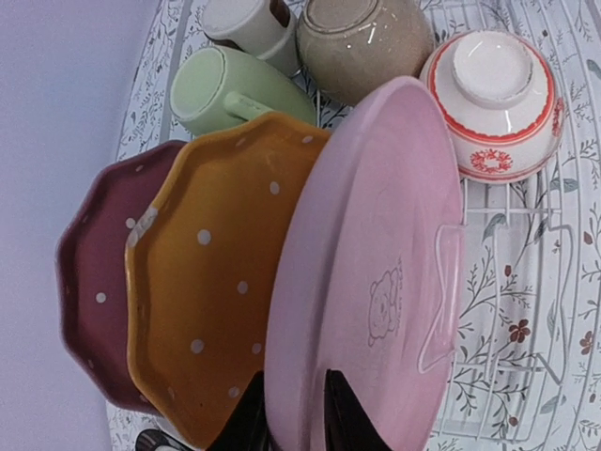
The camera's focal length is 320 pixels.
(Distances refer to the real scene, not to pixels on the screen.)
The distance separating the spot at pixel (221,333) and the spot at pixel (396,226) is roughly 10.0 centimeters.
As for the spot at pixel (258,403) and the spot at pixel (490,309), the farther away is the spot at pixel (490,309).
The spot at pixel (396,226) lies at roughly 14.7 centimeters from the camera.
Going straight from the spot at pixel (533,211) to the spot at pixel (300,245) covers 21.4 centimeters.
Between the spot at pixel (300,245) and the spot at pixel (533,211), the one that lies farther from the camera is the spot at pixel (533,211).
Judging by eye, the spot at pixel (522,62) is 13.1 centimeters from the camera.
